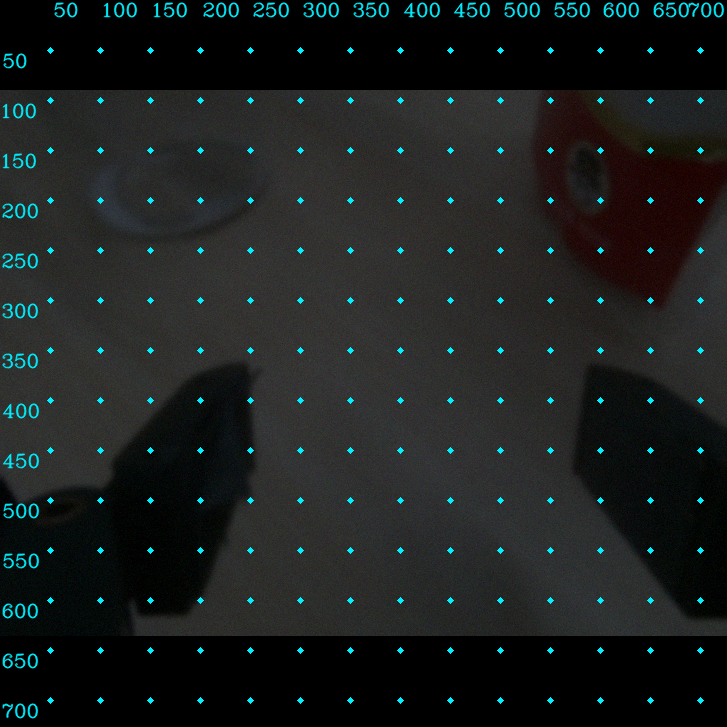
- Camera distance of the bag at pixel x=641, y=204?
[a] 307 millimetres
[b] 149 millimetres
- b
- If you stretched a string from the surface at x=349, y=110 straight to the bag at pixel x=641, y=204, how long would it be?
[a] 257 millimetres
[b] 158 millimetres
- b
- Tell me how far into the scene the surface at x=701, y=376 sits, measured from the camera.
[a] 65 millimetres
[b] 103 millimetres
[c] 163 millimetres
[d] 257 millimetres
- c
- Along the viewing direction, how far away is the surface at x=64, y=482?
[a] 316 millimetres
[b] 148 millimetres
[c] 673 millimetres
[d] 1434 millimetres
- b
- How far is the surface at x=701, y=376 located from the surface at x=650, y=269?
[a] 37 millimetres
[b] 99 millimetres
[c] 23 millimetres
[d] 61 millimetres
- a
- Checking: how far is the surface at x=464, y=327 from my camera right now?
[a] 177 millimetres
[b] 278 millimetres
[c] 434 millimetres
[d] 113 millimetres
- a
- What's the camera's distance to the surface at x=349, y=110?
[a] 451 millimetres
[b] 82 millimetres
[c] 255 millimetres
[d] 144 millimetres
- c
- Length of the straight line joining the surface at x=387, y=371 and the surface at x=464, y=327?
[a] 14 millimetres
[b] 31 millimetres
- b
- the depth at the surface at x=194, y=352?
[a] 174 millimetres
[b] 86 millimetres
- a
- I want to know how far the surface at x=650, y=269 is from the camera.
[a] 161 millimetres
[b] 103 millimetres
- a
